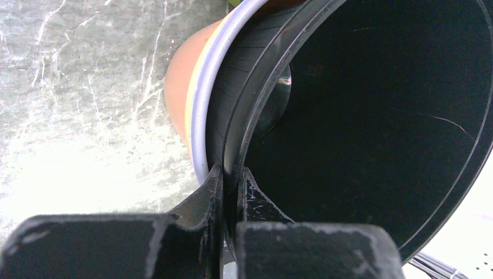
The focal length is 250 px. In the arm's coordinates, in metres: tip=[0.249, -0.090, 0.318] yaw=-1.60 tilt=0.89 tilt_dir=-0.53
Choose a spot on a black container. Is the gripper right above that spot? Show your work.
Black container: pixel (370, 155)
Spot straight below the gripper: (146, 127)
Gap right in the image ≈ 0.178 m
Gap up in the image ≈ -0.012 m
Image right, in the arm's axes = (cos(yaw), sin(yaw)) = (cos(-1.60), sin(-1.60)) = (-0.029, -1.000)
Image up, in the arm's axes = (-sin(yaw), cos(yaw)) = (1.000, -0.029)
Move = gap right · image right + gap up · image up = 0.178 · (-0.029, -1.000) + (-0.012) · (1.000, -0.029) = (-0.017, -0.178) m
Target = tip + move = (0.249, -0.090) + (-0.017, -0.178) = (0.232, -0.268) m
Distance to move = √((-0.017)² + (-0.178)²) = 0.179 m
Lined up (within 0.02 m)? 0.179 ≥ 0.02, so no
